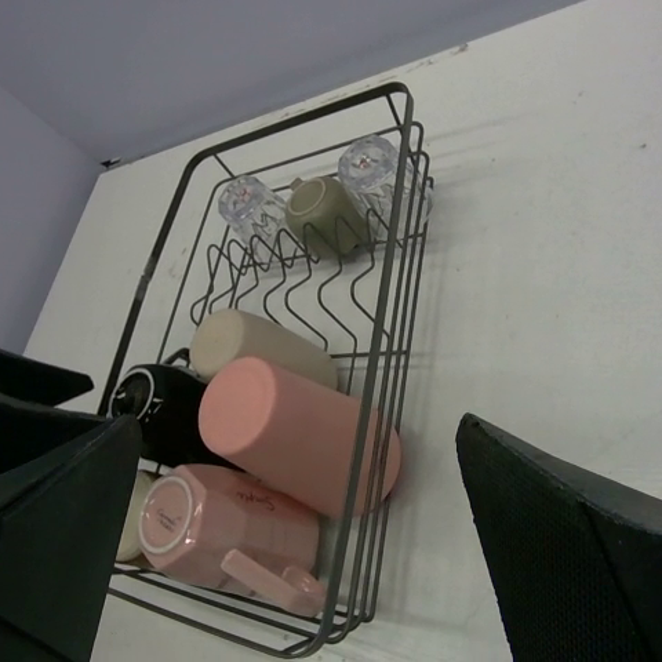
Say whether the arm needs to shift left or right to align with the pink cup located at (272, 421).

left

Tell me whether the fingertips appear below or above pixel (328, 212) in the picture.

below

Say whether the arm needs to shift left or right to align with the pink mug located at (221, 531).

left

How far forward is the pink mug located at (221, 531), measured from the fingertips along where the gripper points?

3.8 cm

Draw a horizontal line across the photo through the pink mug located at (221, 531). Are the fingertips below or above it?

above

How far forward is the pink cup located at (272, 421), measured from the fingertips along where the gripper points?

7.5 cm

